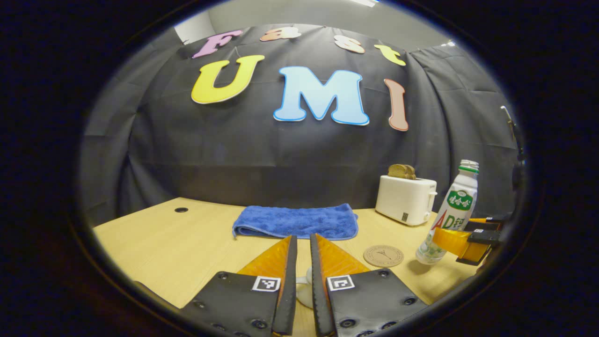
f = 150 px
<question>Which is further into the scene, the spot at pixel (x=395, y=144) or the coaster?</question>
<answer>the spot at pixel (x=395, y=144)</answer>
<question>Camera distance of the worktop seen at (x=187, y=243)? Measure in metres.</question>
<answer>about 0.235 m</answer>
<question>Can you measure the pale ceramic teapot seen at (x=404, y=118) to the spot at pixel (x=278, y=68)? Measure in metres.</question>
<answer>The camera can't see the pale ceramic teapot from here.</answer>
